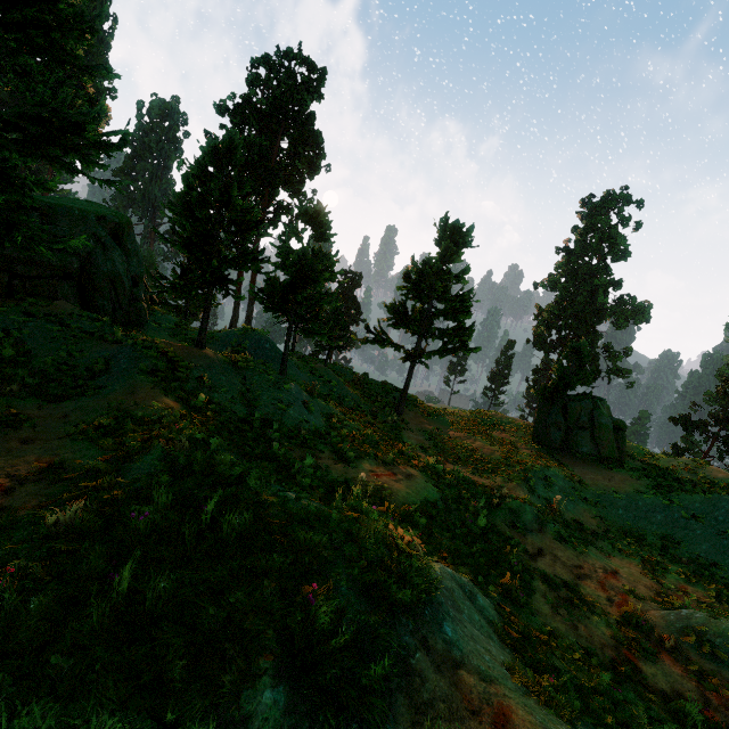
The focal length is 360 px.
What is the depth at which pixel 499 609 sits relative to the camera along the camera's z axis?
21.2 ft

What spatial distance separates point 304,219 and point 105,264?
25.6 feet

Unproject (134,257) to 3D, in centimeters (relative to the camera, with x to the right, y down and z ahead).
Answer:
(-972, -451, 1544)

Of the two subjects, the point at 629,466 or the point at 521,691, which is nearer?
the point at 521,691

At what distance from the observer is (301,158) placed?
28469 mm

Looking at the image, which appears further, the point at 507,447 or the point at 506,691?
the point at 507,447

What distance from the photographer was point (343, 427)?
14.3 metres

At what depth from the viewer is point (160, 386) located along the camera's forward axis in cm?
890

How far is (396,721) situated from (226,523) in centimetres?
213

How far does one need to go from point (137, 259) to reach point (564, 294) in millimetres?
54300

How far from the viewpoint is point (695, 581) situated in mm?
12281

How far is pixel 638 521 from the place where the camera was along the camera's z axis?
15836 millimetres

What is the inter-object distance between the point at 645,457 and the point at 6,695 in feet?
88.2

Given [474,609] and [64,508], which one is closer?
[64,508]

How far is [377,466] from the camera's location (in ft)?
36.7

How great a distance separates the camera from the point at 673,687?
6.73 meters

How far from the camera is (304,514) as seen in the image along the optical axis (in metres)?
4.20

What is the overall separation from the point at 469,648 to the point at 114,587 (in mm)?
3461

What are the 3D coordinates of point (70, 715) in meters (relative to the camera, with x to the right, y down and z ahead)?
(-1.80, 2.14, 2.22)

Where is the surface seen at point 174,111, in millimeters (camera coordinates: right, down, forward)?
(-38373, -51279, 73750)

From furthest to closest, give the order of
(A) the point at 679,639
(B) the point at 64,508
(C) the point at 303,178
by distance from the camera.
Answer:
(C) the point at 303,178, (A) the point at 679,639, (B) the point at 64,508

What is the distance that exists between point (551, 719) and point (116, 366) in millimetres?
10949

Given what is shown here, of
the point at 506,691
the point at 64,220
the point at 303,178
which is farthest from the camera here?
the point at 303,178
